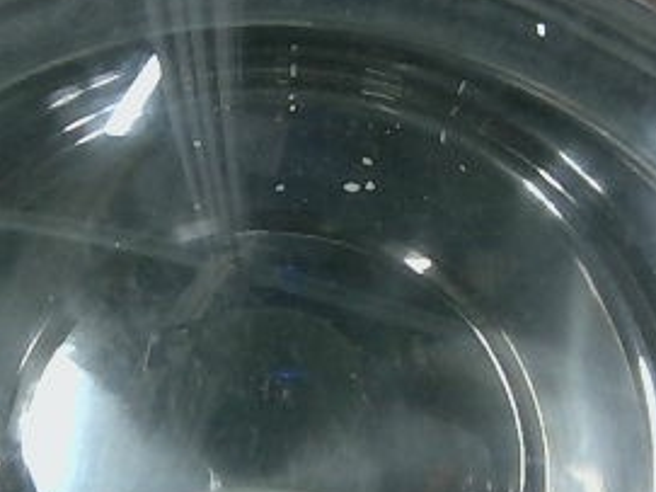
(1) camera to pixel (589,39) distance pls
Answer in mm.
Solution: 183 millimeters
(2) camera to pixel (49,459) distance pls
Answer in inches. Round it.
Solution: 11 inches
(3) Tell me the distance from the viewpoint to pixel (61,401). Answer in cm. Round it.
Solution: 28 centimeters
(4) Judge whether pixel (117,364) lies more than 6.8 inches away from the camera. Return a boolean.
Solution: true
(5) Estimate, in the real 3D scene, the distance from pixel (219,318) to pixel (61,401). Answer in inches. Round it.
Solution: 2 inches
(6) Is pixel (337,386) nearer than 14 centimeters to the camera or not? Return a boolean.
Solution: false
